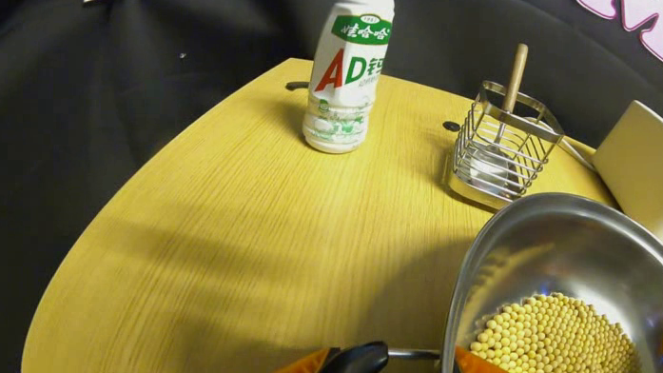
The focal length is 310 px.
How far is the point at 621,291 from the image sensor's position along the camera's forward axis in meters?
0.159

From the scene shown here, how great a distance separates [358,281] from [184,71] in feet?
1.969

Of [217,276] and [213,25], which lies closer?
[217,276]

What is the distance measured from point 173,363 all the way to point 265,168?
18.2 centimetres

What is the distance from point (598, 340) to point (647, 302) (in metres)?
0.070

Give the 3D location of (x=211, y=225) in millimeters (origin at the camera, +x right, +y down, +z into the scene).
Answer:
(-85, 28, 202)

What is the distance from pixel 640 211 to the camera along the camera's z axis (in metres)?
0.257

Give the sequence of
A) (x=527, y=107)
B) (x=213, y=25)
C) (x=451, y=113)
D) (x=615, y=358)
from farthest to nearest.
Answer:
(x=527, y=107) → (x=213, y=25) → (x=451, y=113) → (x=615, y=358)

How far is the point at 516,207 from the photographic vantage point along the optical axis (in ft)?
0.522

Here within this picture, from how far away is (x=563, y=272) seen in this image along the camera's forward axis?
18.1cm

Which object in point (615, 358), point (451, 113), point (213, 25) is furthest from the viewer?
point (213, 25)

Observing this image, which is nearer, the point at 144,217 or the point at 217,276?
the point at 217,276

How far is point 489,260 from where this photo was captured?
0.160 m

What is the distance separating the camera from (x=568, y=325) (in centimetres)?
15.7

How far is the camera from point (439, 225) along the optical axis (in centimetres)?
23.4

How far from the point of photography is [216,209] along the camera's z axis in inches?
8.42

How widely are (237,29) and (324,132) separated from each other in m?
0.420

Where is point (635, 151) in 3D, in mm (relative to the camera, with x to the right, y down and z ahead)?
(440, -81, 286)

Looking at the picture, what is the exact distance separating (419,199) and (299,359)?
0.176 metres

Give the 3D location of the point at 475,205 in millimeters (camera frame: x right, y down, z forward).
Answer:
(131, 18, 262)

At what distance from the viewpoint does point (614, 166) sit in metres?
0.333

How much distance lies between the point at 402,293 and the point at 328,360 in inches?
3.31
